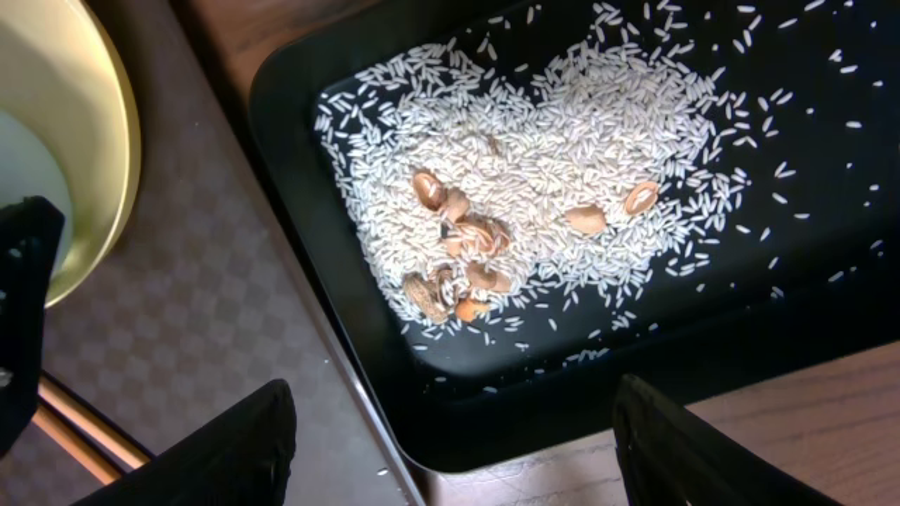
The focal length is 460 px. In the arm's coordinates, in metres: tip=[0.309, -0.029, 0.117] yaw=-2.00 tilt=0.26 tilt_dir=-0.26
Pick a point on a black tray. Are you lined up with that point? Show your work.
Black tray: pixel (736, 336)
Going straight down, the gripper lands at: (458, 281)
Error right in the picture: about 0.129 m
Error up in the picture: about -0.024 m
Picture right, in the arm's axes = (cos(yaw), sin(yaw)) = (cos(-2.00), sin(-2.00)) = (-0.416, -0.909)
Picture up, in the arm's axes = (-sin(yaw), cos(yaw)) = (0.909, -0.416)
Move = error right * picture right + error up * picture up = 0.129 * (-0.416, -0.909) + (-0.024) * (0.909, -0.416) = (-0.075, -0.107) m
New position = tip + move = (0.309, -0.029) + (-0.075, -0.107) = (0.234, -0.136) m
Distance to move = sqrt((-0.075)^2 + (-0.107)^2) = 0.131 m
Lined up (within 0.02 m)? 0.131 >= 0.02, so no
